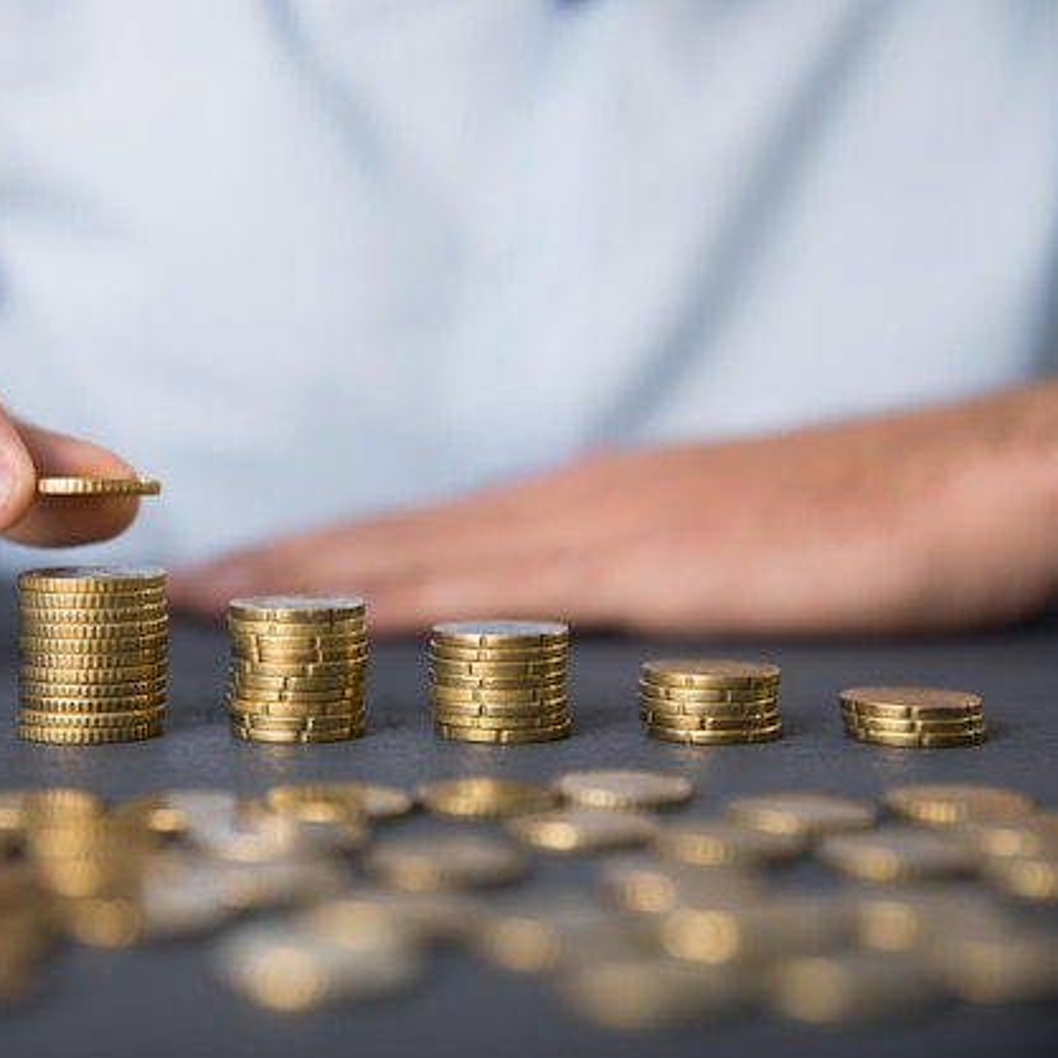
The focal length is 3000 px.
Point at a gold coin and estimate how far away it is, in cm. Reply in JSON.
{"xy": [313, 967], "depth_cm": 34.5}
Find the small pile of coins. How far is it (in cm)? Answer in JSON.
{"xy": [92, 653], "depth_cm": 47.1}
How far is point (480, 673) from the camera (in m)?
0.470
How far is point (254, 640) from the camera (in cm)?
47.5
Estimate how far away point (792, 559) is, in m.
0.587
